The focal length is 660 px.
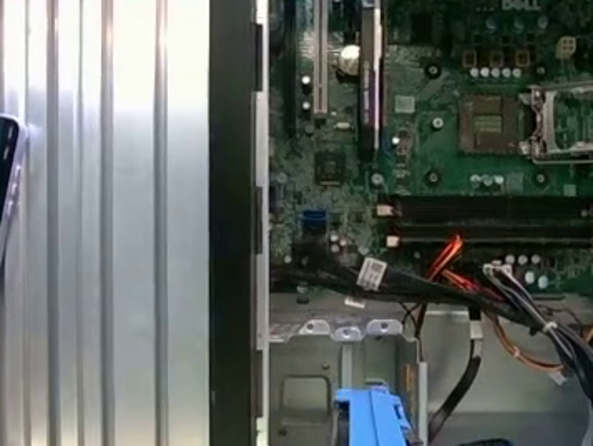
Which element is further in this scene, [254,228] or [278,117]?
[278,117]

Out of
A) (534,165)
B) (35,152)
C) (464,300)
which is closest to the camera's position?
(464,300)

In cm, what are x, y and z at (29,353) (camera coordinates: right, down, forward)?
(-19.6, 9.6, 48.6)

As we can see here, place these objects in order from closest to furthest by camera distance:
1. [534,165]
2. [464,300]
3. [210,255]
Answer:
[210,255]
[464,300]
[534,165]

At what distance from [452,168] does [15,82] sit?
1.050ft

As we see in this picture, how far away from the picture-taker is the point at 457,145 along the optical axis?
461mm

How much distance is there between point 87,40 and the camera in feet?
1.639

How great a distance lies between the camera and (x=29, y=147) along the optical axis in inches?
19.45

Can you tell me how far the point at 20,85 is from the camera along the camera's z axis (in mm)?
499

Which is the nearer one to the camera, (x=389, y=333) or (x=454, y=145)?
(x=389, y=333)

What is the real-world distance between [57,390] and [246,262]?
0.854 feet

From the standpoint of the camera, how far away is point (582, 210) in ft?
1.454

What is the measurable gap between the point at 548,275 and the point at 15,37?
0.418m

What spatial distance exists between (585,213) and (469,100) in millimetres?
111

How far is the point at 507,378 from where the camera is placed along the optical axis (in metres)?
0.461

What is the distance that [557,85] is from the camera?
17.61 inches

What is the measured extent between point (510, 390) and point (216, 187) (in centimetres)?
28.0

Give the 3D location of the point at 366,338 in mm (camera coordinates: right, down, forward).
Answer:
(37, 61, 345)

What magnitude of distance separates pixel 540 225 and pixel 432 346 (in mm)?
113

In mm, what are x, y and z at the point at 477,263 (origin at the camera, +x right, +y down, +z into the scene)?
(124, 28, 445)

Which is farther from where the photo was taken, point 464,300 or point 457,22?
point 457,22

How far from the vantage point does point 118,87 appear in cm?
49.6

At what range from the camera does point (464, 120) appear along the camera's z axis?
1.513ft
